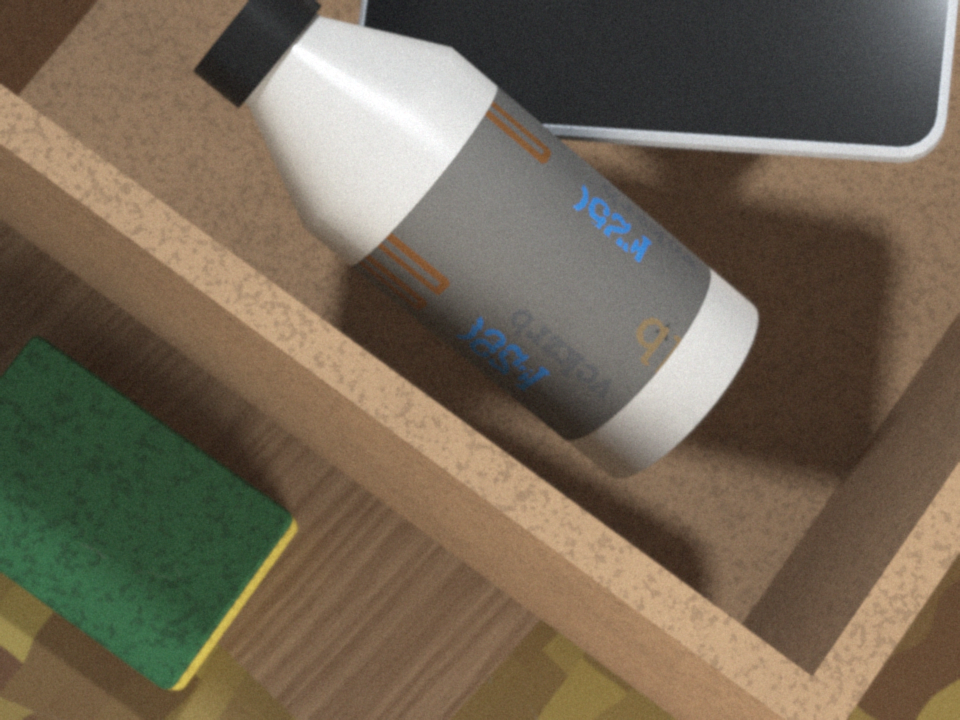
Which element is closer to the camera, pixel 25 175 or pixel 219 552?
pixel 25 175

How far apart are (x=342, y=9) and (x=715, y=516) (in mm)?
200

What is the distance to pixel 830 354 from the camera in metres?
0.549

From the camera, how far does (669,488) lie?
0.540 m

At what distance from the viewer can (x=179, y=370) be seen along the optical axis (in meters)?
0.546

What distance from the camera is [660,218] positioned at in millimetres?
557

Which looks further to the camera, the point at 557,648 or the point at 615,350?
the point at 557,648

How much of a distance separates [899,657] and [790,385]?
8.9 centimetres

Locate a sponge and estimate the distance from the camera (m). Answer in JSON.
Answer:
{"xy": [125, 518], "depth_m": 0.511}

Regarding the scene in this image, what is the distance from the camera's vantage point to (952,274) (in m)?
0.555

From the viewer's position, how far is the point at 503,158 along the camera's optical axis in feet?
1.268

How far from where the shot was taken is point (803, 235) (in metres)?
0.557

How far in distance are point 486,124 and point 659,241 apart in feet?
0.161

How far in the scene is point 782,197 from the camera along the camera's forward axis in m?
0.559

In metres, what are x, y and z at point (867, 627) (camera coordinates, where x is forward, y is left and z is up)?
(0.367, -0.080, -0.055)

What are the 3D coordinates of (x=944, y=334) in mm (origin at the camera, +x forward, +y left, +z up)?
(549, -144, 8)

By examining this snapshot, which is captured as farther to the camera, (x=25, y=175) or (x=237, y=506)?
(x=237, y=506)

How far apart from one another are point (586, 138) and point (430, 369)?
0.140m
